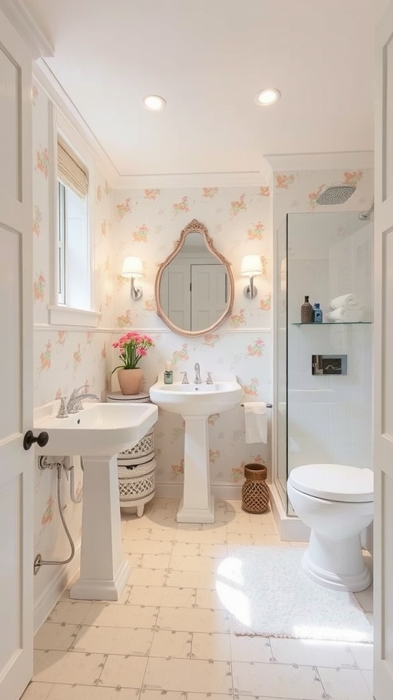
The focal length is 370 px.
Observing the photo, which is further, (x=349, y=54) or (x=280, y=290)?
(x=280, y=290)

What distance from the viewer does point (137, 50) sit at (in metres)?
1.55

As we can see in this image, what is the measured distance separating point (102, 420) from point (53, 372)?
1.42ft

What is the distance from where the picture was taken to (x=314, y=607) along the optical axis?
65.7 inches

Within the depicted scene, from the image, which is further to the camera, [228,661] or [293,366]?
[293,366]

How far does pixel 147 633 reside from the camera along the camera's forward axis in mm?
1510

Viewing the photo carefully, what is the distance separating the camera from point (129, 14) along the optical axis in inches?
53.9

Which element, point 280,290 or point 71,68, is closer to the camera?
point 71,68

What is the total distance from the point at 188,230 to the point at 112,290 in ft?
2.40

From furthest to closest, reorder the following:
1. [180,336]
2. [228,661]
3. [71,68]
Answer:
[180,336]
[71,68]
[228,661]

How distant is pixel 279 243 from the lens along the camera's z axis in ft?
8.21

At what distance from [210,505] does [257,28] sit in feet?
8.39

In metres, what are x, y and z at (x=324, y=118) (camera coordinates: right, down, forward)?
(0.71, -1.28, 2.03)

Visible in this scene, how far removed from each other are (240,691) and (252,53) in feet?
8.04

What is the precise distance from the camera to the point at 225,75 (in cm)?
169

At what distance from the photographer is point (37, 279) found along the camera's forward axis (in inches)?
65.2

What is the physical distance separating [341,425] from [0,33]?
249cm

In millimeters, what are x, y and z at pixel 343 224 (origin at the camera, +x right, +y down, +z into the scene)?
(938, -804, 2343)

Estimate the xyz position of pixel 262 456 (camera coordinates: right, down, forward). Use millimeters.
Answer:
(500, 811, 2787)

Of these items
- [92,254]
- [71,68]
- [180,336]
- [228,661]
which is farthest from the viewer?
[180,336]

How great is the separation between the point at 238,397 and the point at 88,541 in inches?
44.9

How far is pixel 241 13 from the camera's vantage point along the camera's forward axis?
137 centimetres

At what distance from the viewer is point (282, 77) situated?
5.58ft
